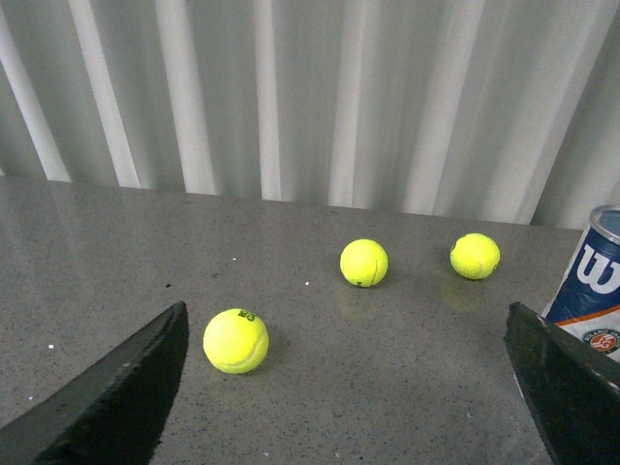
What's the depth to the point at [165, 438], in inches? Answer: 13.6 inches
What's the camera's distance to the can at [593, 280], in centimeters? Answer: 30.7 centimeters
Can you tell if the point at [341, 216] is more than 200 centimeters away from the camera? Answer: no
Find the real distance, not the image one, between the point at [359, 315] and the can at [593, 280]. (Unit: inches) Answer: 10.2 inches
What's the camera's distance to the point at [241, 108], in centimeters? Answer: 68.6 centimeters
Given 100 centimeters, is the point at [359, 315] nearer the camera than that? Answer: yes
